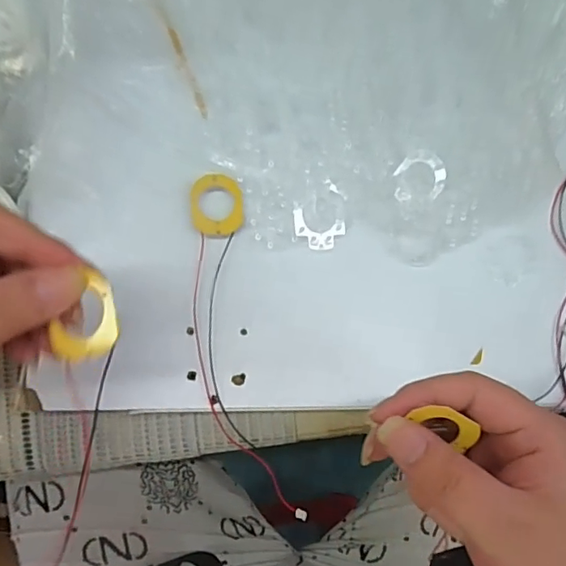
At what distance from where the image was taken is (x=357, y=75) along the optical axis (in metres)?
0.356

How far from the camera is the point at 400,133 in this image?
1.146 feet

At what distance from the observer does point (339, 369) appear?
1.102ft

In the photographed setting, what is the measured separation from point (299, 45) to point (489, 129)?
132mm

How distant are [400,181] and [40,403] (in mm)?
261

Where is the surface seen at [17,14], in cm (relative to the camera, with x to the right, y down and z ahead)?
(-14.7, -14.7, 34.1)

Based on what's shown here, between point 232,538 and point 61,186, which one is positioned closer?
point 61,186

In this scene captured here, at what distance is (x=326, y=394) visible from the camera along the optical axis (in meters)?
0.332

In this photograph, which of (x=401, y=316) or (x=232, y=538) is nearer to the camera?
(x=401, y=316)

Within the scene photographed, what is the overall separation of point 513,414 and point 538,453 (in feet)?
0.064

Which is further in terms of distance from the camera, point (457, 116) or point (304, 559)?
point (304, 559)

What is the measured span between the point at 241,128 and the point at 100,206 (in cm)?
10.1

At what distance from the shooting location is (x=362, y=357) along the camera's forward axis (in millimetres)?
338

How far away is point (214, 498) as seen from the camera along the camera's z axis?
1.786 feet

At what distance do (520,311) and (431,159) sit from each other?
0.382ft

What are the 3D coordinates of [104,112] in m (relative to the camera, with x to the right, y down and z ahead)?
(-0.105, -0.098, 0.350)

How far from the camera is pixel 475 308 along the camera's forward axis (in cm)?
34.6

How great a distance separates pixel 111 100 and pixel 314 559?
0.459 meters

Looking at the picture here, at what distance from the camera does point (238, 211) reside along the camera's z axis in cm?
34.9

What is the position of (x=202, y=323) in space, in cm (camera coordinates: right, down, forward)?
(-4.9, 2.8, 33.3)

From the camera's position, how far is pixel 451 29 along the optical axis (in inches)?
13.65
